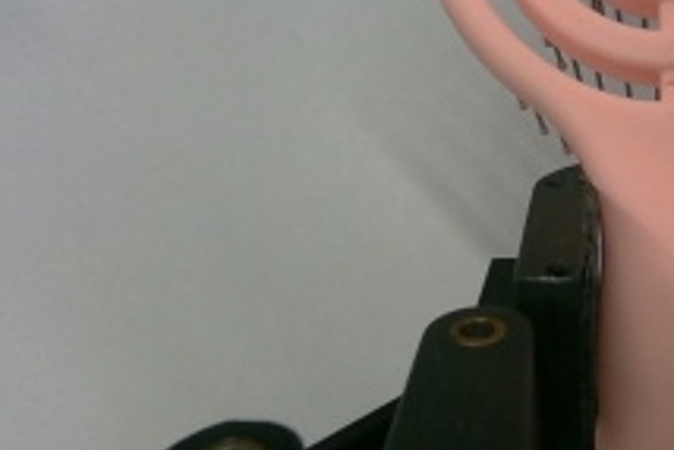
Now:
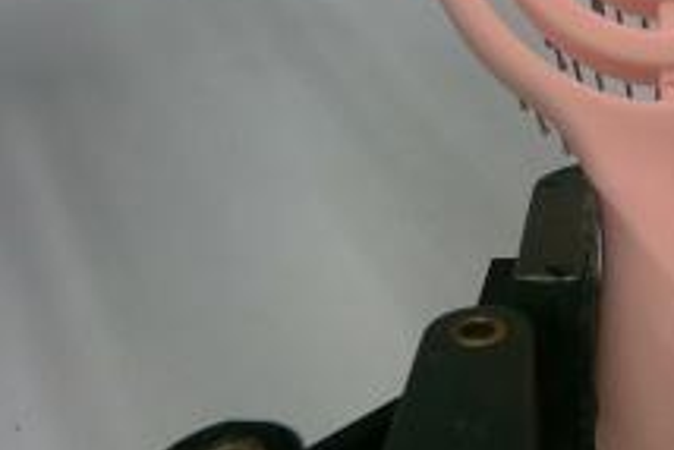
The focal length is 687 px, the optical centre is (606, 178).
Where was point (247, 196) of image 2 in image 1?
[31, 69]
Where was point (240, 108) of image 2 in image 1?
out of view
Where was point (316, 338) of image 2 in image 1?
[133, 240]
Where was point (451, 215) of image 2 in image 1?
[298, 73]
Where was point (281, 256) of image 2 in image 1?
[82, 142]
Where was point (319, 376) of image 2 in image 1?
[140, 286]
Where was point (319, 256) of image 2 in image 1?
[131, 138]
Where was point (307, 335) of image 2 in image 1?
[121, 237]
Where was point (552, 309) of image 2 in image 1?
on the gripper
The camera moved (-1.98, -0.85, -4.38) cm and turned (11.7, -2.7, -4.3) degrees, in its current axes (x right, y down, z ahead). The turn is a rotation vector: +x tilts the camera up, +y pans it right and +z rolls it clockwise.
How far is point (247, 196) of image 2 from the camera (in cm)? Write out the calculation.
In image 1: (31, 69)
Lens distortion: too large to triangulate
Depth by eye ≈ 23.7 cm
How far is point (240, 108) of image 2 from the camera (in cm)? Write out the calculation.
In image 1: out of view, so can't triangulate
Depth by eye ≈ 26.1 cm
